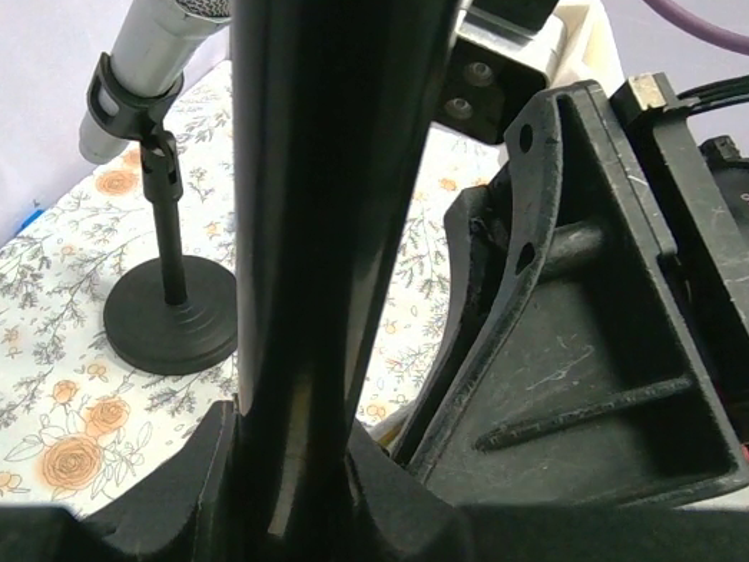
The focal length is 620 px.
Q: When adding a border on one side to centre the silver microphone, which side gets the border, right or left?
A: left
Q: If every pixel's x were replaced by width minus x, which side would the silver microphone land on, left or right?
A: right
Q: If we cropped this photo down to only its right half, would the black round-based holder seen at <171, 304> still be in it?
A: no
